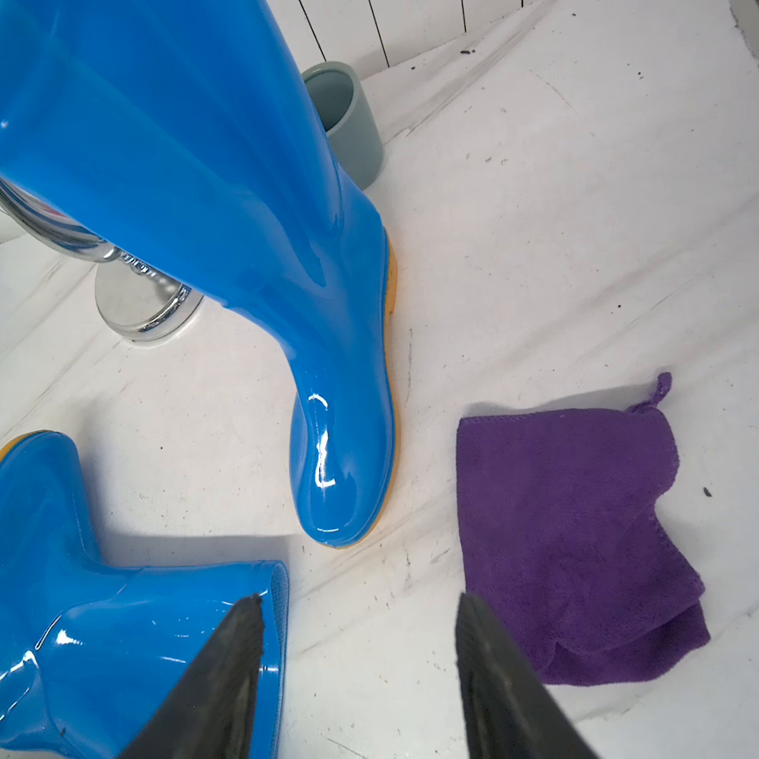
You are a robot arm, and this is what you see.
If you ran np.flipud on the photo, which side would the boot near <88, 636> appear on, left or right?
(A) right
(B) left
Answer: B
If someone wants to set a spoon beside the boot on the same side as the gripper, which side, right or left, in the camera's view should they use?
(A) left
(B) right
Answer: B
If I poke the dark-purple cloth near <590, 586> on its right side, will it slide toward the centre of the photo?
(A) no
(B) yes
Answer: B
